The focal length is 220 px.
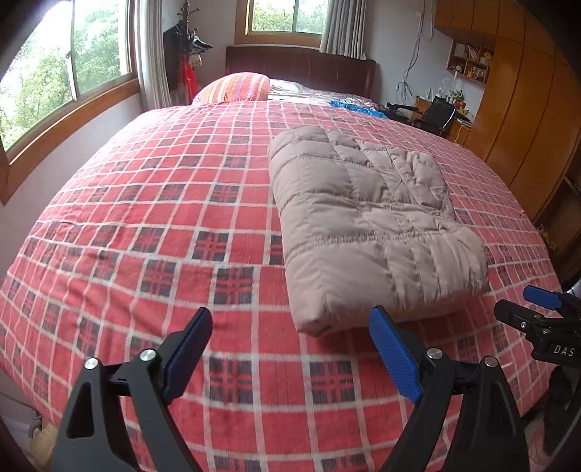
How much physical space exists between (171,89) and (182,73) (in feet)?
0.676

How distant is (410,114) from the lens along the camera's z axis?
6.525 ft

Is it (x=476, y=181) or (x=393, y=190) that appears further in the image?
(x=476, y=181)

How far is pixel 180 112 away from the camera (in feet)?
1.940

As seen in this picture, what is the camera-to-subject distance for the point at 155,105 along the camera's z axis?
129.1cm

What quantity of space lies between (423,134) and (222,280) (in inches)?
33.26

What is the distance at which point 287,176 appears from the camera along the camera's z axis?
0.240 m

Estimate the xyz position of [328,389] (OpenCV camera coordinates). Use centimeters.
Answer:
(3.5, 13.3, 17.2)

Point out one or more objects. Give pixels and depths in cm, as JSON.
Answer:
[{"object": "plaid bed", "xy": [151, 224], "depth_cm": 27.1}]

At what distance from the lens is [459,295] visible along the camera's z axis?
162 mm

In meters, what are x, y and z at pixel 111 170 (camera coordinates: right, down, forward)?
(-0.400, -0.168, 0.352)

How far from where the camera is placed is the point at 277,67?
194.6 cm

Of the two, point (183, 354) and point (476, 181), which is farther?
point (476, 181)

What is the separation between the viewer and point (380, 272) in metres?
0.163

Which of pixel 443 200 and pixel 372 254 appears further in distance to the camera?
pixel 443 200

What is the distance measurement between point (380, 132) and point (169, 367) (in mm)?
693

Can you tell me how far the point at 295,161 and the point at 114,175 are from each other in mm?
395

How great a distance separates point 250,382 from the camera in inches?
6.76
